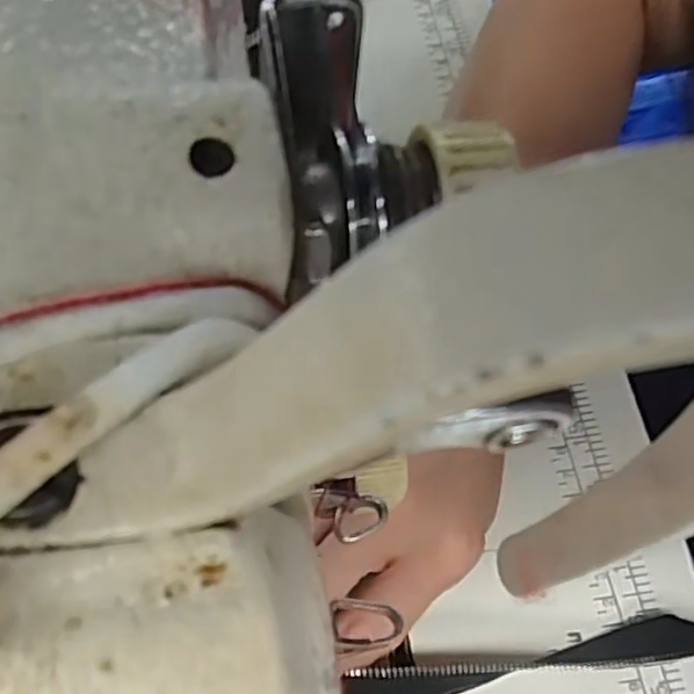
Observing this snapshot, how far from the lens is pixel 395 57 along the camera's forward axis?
1.241 feet

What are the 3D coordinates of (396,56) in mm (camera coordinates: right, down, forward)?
(20, -135, 378)

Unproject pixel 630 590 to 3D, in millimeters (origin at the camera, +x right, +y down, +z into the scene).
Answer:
(103, 91, 275)

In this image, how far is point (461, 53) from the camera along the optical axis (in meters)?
0.38

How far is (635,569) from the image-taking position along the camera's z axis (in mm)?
278

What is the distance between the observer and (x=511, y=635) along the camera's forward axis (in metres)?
0.27

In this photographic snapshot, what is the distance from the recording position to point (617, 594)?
10.77 inches

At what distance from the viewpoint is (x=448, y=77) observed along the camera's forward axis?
37.8 centimetres

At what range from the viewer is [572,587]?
0.900 feet

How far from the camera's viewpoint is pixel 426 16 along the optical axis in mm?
394

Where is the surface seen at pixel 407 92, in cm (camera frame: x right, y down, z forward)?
(2.6, -11.6, 37.1)

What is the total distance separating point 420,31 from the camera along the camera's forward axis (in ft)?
1.28
